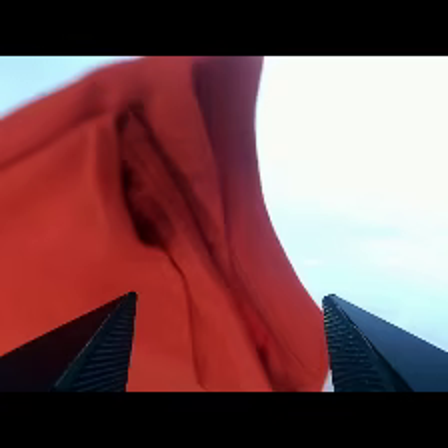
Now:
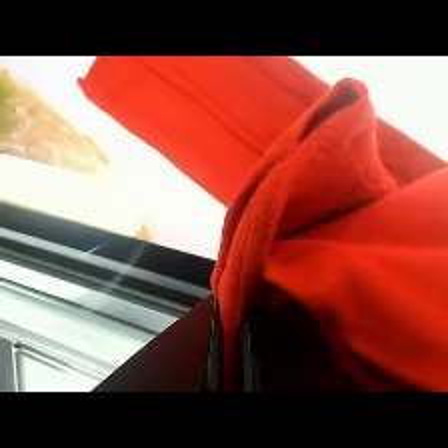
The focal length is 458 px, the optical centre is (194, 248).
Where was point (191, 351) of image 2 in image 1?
on the gripper
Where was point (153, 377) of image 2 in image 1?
on the gripper
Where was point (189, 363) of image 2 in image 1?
on the gripper
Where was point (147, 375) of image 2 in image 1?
on the gripper
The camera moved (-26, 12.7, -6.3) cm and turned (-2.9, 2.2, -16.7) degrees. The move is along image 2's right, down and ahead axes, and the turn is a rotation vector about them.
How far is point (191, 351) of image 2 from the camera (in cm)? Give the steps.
Same point in image 1: it moves with the camera, so can't triangulate
Estimated depth ≈ 12.5 cm
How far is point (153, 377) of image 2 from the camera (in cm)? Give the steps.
Same point in image 1: it moves with the camera, so can't triangulate
Estimated depth ≈ 10.9 cm
